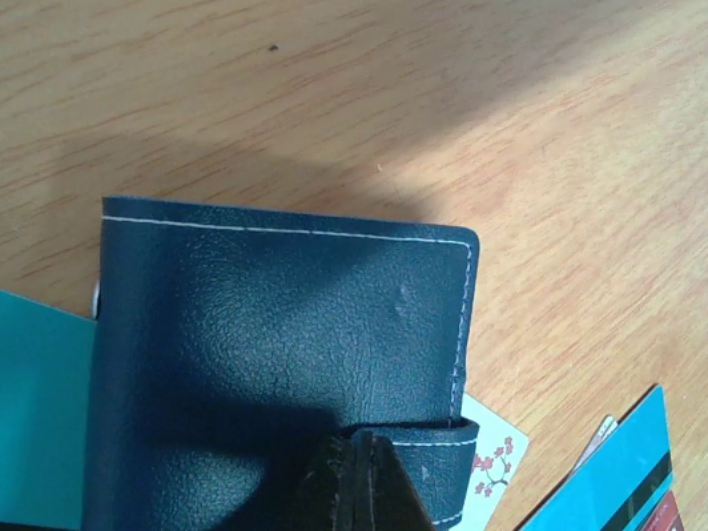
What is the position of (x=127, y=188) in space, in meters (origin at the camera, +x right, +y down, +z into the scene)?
(-0.038, -0.013, 0.086)

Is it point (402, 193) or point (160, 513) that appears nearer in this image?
point (160, 513)

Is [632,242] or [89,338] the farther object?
[632,242]

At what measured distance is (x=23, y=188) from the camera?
0.078 meters

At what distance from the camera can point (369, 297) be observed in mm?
98

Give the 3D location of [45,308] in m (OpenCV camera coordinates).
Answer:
(-0.049, 0.007, 0.082)

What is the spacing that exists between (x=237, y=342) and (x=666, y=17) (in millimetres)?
161

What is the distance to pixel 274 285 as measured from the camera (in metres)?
0.086

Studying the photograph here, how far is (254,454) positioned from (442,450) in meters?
0.041

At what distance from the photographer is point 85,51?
80 mm

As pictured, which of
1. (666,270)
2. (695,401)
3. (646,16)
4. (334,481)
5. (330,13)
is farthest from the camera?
(695,401)

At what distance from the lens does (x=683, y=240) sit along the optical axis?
7.33 inches

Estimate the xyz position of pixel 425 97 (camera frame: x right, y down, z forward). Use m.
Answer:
(0.016, -0.037, 0.115)

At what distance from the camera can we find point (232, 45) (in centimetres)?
9.2

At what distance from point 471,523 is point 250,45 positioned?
13.7cm

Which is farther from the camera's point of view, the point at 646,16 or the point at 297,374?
the point at 646,16

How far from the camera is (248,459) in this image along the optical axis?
88 millimetres

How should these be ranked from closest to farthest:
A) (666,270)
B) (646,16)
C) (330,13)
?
(330,13), (646,16), (666,270)

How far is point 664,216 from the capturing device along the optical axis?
17.7cm

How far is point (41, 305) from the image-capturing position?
0.082 meters

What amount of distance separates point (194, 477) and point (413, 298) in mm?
51

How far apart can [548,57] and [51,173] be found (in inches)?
4.62

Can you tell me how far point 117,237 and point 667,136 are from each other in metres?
0.170
